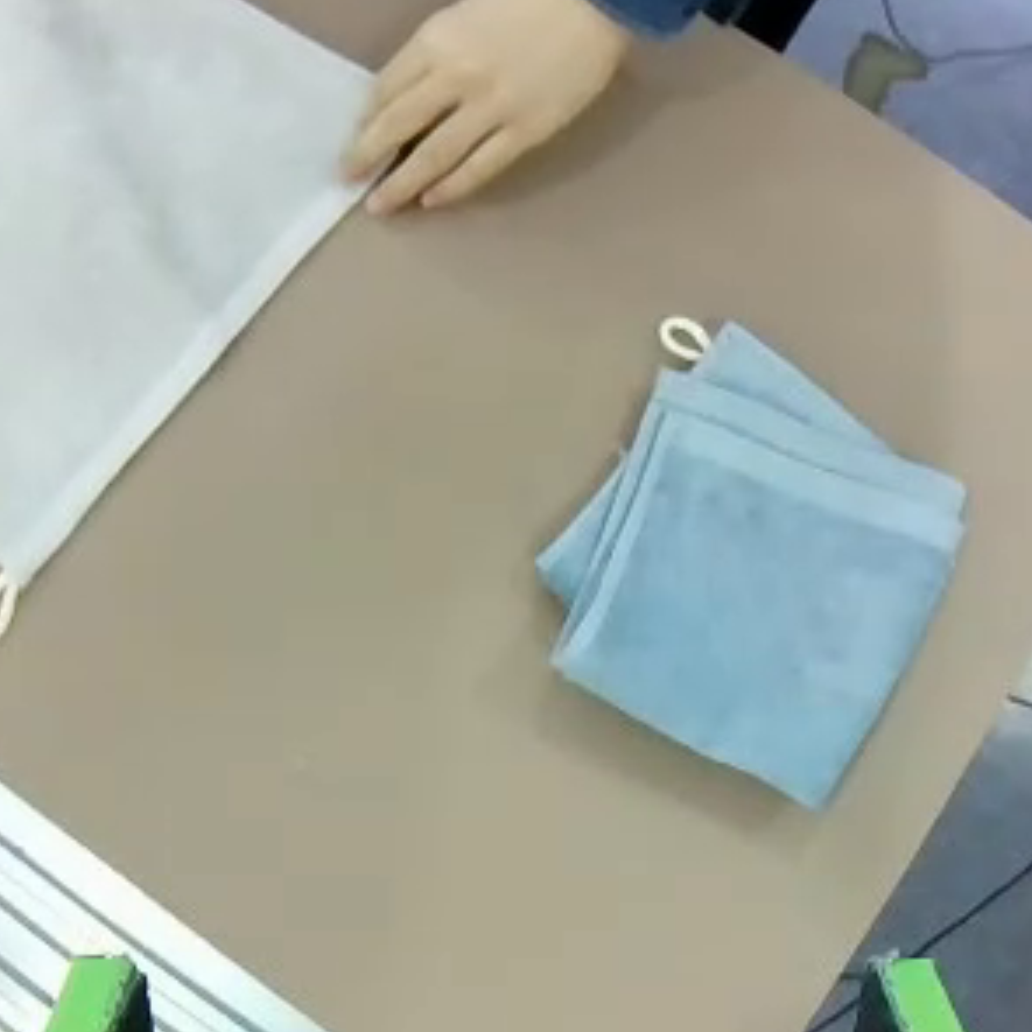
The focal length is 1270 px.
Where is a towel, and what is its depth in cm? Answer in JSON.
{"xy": [753, 578], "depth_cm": 61.0}
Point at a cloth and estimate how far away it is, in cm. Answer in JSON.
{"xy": [36, 208], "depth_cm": 65.4}
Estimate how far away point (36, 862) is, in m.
0.708
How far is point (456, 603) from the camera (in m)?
0.619
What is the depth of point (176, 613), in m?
0.609
